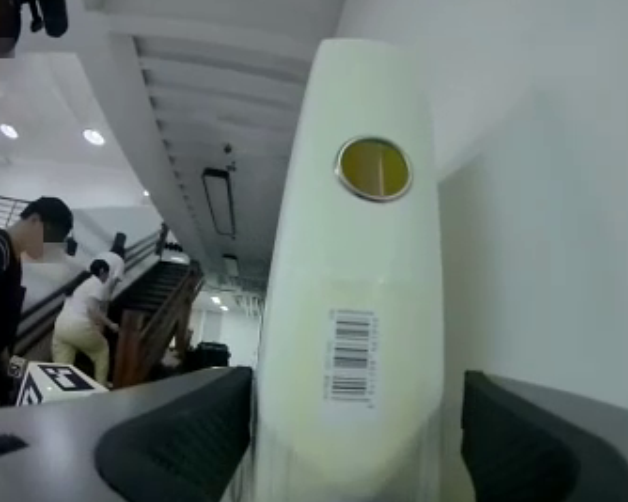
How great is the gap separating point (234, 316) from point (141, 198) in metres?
3.711

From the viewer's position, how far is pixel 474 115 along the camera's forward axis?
173 millimetres

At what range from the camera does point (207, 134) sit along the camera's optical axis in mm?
2109

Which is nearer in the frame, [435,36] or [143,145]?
[435,36]

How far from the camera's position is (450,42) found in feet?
0.675

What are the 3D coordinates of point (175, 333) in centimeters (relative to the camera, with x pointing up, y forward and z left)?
(-126.1, 415.1, 211.8)

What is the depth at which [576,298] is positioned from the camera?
94 millimetres

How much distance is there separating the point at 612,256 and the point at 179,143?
2.664 m

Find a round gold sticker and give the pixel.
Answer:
(373, 166)

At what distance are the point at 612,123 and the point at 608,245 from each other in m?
0.055

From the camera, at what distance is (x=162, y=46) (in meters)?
1.388

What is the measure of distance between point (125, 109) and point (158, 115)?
1.020ft

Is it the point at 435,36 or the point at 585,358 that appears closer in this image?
the point at 585,358

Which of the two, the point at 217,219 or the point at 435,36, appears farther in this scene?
the point at 217,219

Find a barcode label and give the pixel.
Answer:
[348, 358]

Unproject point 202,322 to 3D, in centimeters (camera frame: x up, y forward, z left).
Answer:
(-187.9, 730.5, 295.7)

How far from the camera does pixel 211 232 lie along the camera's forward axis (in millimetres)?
3938

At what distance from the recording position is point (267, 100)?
1.766 metres

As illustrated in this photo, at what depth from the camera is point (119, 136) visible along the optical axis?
179.5 centimetres
